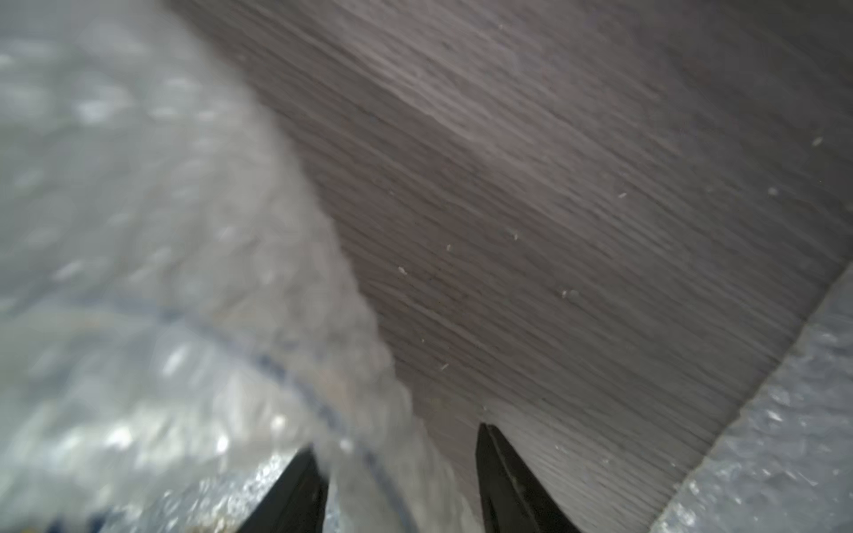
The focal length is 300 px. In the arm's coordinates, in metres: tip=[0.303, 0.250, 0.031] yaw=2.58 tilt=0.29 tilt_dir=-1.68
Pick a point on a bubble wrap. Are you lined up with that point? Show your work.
Bubble wrap: pixel (759, 498)
Going straight down, the gripper lands at: (421, 406)
Offset right in the image ≈ 0.116 m
Offset up in the image ≈ -0.023 m
Image right, in the arm's axes = (cos(yaw), sin(yaw)) = (cos(2.58), sin(2.58)) = (-0.846, 0.533)
Image up, in the arm's axes = (-sin(yaw), cos(yaw)) = (-0.533, -0.846)
Move = offset right · image right + offset up · image up = 0.116 · (-0.846, 0.533) + (-0.023) · (-0.533, -0.846) = (-0.086, 0.081) m
Target = tip + move = (0.303, 0.250) + (-0.086, 0.081) = (0.217, 0.331) m
Distance to move = √((-0.086)² + 0.081²) = 0.118 m
Lined up (within 0.02 m)? 0.118 ≥ 0.02, so no
